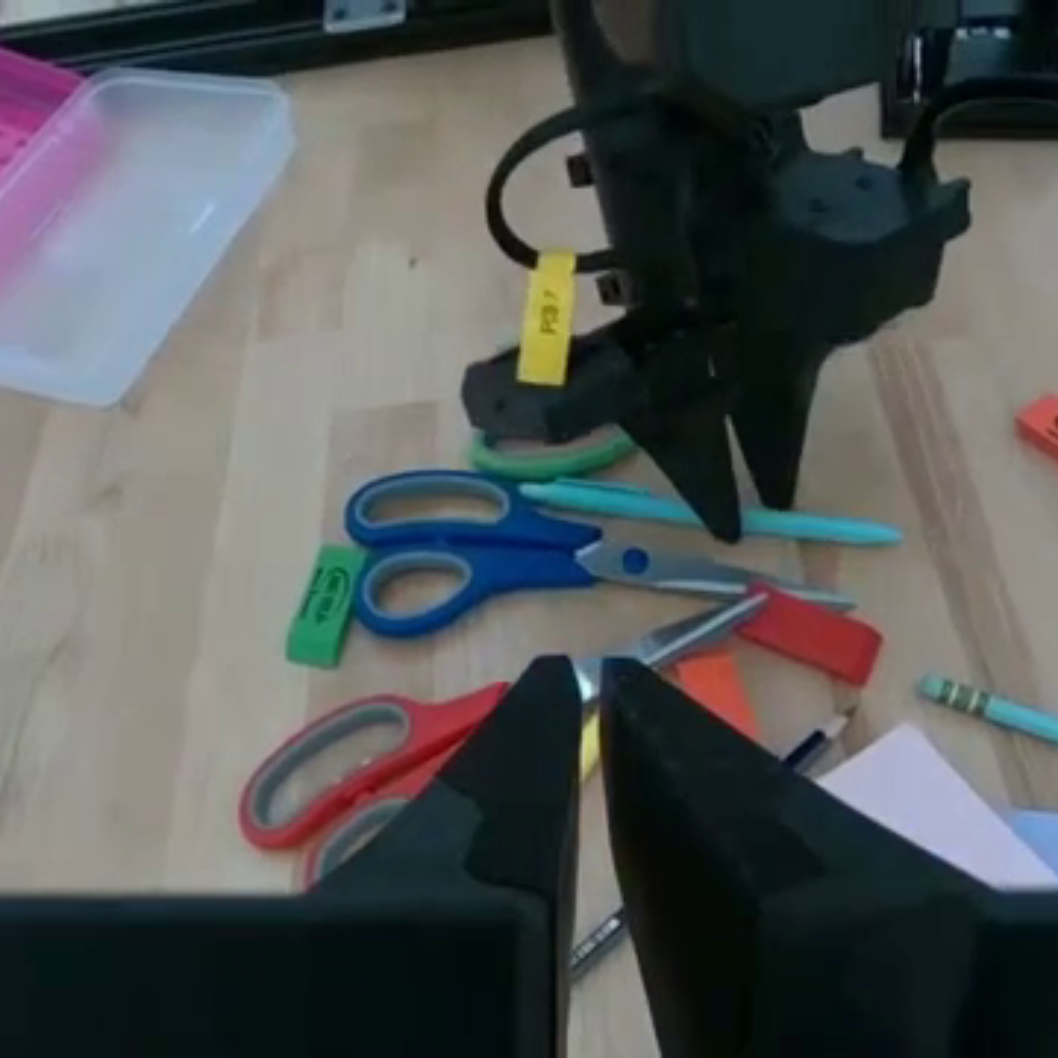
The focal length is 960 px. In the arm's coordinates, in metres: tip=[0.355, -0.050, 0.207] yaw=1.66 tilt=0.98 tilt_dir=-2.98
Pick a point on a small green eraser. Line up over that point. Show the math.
Small green eraser: at (315, 633)
Where the gripper would land: (622, 1022)
Error right in the image ≈ -0.105 m
Error up in the image ≈ 0.134 m
Image right, in the arm's axes = (cos(yaw), sin(yaw)) = (cos(1.66), sin(1.66)) = (-0.089, 0.996)
Image up, in the arm's axes = (-sin(yaw), cos(yaw)) = (-0.996, -0.089)
Move = error right * image right + error up * image up = -0.105 * (-0.089, 0.996) + 0.134 * (-0.996, -0.089) = (-0.124, -0.117) m
Goal = tip + move = (0.355, -0.050) + (-0.124, -0.117) = (0.231, -0.167) m
Distance to move = sqrt((-0.124)^2 + (-0.117)^2) = 0.170 m
Lined up to begin with (within 0.02 m)? 0.170 >= 0.02, so no
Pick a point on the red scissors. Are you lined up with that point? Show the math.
Red scissors: at (362, 797)
Where the gripper would land: (622, 1022)
Error right in the image ≈ -0.081 m
Error up in the image ≈ 0.069 m
Image right, in the arm's axes = (cos(yaw), sin(yaw)) = (cos(1.66), sin(1.66)) = (-0.089, 0.996)
Image up, in the arm's axes = (-sin(yaw), cos(yaw)) = (-0.996, -0.089)
Move = error right * image right + error up * image up = -0.081 * (-0.089, 0.996) + 0.069 * (-0.996, -0.089) = (-0.062, -0.087) m
Goal = tip + move = (0.355, -0.050) + (-0.062, -0.087) = (0.293, -0.137) m
Distance to move = sqrt((-0.062)^2 + (-0.087)^2) = 0.107 m
Lined up (within 0.02 m)? 0.107 >= 0.02, so no
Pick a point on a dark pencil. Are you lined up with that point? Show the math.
Dark pencil: at (603, 938)
Where the gripper would land: (622, 1022)
Error right in the image ≈ -0.004 m
Error up in the image ≈ 0.022 m
Image right, in the arm's axes = (cos(yaw), sin(yaw)) = (cos(1.66), sin(1.66)) = (-0.089, 0.996)
Image up, in the arm's axes = (-sin(yaw), cos(yaw)) = (-0.996, -0.089)
Move = error right * image right + error up * image up = -0.004 * (-0.089, 0.996) + 0.022 * (-0.996, -0.089) = (-0.022, -0.006) m
Goal = tip + move = (0.355, -0.050) + (-0.022, -0.006) = (0.333, -0.056) m
Distance to move = sqrt((-0.022)^2 + (-0.006)^2) = 0.023 m
Lined up (within 0.02 m)? 0.023 >= 0.02, so no
